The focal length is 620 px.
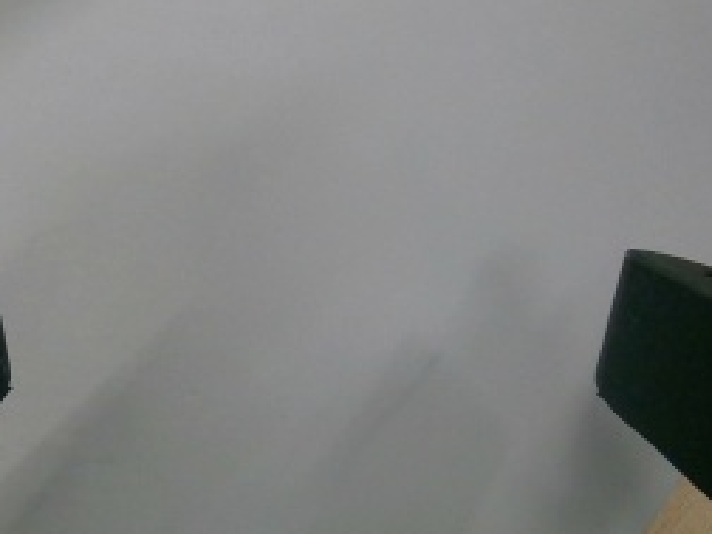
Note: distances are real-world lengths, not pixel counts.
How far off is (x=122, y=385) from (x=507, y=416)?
74 millimetres

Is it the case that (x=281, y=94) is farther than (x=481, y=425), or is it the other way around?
(x=281, y=94)

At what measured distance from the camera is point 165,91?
0.150 meters

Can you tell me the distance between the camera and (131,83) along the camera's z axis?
151mm

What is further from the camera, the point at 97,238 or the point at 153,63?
the point at 153,63

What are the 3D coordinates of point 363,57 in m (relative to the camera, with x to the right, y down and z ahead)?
(0.001, -0.054, 0.161)

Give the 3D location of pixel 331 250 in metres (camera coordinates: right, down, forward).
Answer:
(-0.006, -0.004, 0.134)

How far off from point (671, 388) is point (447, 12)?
0.119m

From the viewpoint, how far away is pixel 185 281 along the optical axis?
0.127m

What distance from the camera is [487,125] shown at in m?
0.154

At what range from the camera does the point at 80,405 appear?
11.2cm

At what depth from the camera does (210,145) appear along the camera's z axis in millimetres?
144

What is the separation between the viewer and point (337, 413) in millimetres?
117

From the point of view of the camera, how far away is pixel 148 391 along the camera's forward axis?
11.5cm

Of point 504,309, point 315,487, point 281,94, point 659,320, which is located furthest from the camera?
point 281,94

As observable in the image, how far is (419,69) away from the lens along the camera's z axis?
16.0 centimetres

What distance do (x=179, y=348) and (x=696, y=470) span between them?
86 millimetres

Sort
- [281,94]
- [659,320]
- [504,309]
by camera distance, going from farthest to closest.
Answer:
[281,94], [504,309], [659,320]

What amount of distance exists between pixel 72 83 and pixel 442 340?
0.111 metres

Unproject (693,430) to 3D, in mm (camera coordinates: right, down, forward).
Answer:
(42, 21, 83)

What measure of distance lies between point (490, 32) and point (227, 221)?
0.285 feet

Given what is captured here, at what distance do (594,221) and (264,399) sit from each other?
0.082 meters

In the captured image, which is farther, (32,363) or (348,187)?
(348,187)
